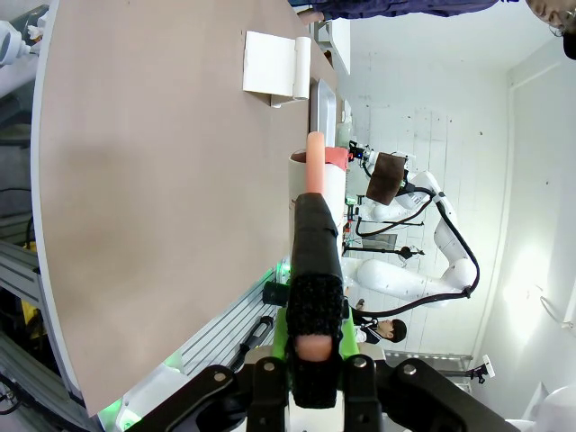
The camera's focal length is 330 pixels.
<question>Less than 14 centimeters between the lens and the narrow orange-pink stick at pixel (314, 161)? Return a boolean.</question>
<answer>false</answer>
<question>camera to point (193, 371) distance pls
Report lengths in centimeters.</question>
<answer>64.4 centimeters</answer>
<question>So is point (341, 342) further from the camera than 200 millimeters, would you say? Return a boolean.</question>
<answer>false</answer>
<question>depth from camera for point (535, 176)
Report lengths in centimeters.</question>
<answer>252.4 centimeters</answer>
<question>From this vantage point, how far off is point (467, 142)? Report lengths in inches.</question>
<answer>132.3 inches</answer>
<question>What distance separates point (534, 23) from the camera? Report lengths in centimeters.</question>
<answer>178.7 centimeters</answer>
